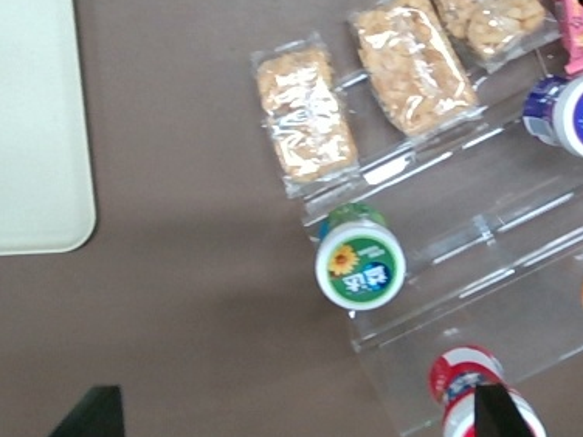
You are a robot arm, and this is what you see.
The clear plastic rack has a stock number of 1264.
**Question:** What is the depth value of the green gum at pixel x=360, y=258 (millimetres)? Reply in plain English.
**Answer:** About 371 millimetres from the camera.

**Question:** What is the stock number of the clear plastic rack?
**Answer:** 1264

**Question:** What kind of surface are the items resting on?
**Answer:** A plain grey-brown surface

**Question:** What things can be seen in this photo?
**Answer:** There are clear-wrapped snacks, small round containers with labels, a clear plastic rack, a pale tray, a bit of pink packaging and dark gripper tips.

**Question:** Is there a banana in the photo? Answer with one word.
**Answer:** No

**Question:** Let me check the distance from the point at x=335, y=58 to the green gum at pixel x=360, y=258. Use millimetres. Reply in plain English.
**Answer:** approx 215 millimetres

